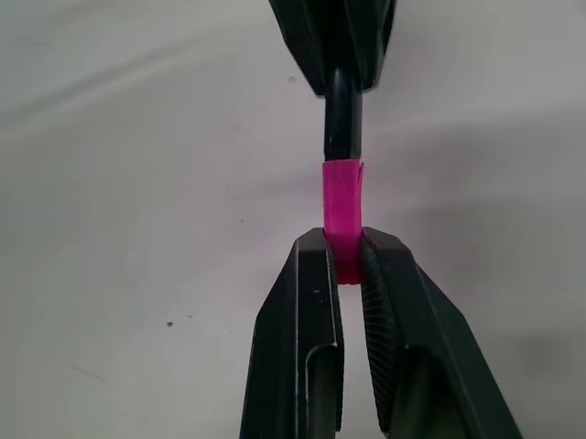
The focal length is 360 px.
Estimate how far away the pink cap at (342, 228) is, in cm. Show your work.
True span ≈ 3.2 cm
Endpoints: (342, 159), (342, 283)
Apparent span = 283 − 159 = 124 px
Distance = focal length × true span ÷ apparent span = 360 × 3.2 ÷ 124 = 9.3 cm
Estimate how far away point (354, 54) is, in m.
0.093
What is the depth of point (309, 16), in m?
0.088
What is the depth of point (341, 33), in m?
0.091
